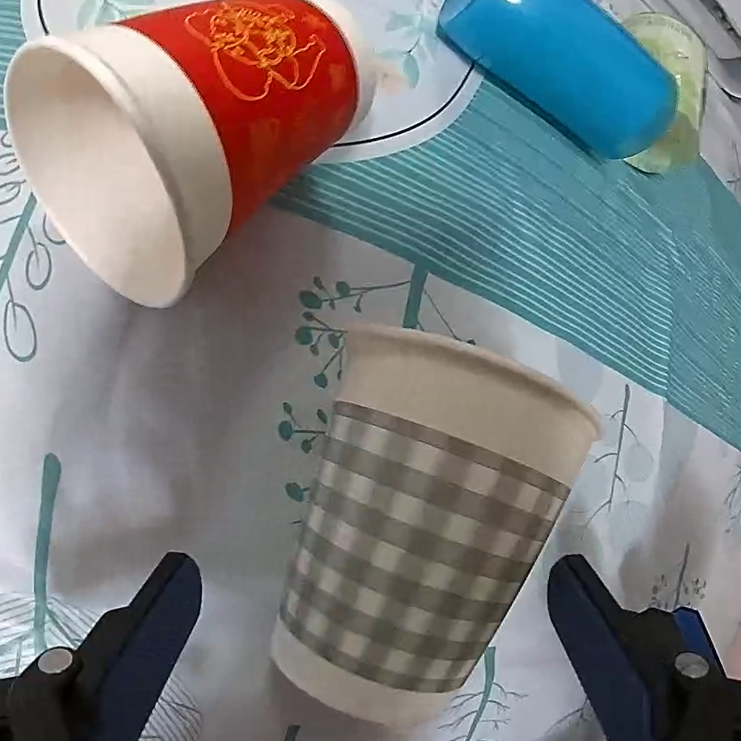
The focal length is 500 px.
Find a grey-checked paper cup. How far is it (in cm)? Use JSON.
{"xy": [429, 520], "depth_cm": 9.6}
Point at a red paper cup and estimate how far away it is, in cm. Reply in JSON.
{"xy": [186, 140], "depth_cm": 7.0}
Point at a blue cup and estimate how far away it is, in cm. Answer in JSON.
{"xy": [558, 52], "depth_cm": 14.7}
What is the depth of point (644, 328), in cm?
22.9
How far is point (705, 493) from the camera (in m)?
0.268
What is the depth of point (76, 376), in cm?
11.6
